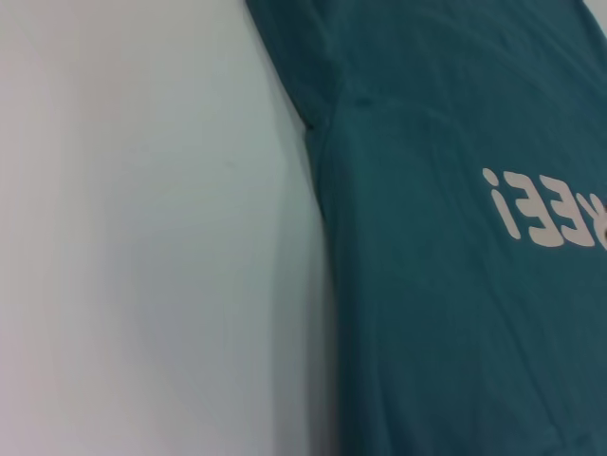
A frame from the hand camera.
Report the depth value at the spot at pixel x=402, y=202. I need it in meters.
That's 0.281 meters.
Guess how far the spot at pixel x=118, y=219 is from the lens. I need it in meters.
About 0.204 meters from the camera.
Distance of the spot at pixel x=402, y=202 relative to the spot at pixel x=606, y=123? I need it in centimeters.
About 32.6 centimeters.
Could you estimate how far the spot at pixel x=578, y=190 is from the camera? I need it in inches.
Approximately 16.0 inches.
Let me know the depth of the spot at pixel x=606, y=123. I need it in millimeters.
The camera is 510 millimeters from the spot at pixel x=606, y=123.
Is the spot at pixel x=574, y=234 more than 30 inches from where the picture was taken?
No.
